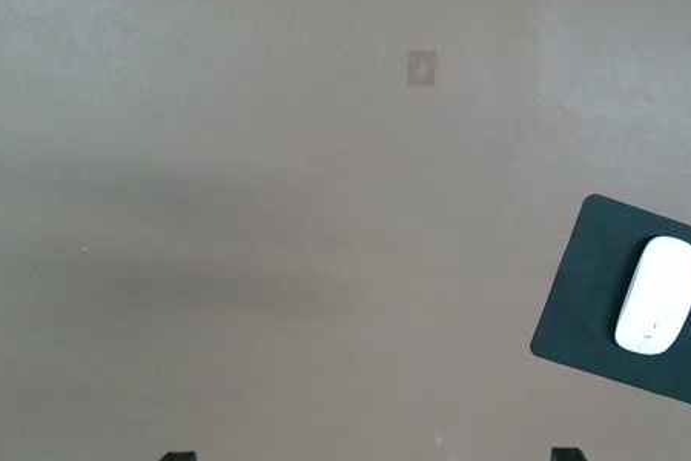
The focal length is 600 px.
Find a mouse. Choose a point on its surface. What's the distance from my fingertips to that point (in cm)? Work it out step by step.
Where the fingertips would meet: pixel (377, 460), depth ~ 16.4 cm
Mouse: pixel (657, 305), depth ~ 53.2 cm
Ahead = object depth - fingertip depth = 53.2 - 16.4 = 36.8 cm
Right of the fingertips ~ 22.8 cm
Down from the fingertips ~ 0.0 cm
Straight-line distance = sqrt(ahead**2 + right**2 + down**2) = sqrt(36.8**2 + 22.8**2 + 0.0**2) = 43.3 cm
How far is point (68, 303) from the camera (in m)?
0.552
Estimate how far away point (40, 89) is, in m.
0.519
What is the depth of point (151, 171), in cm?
53.2
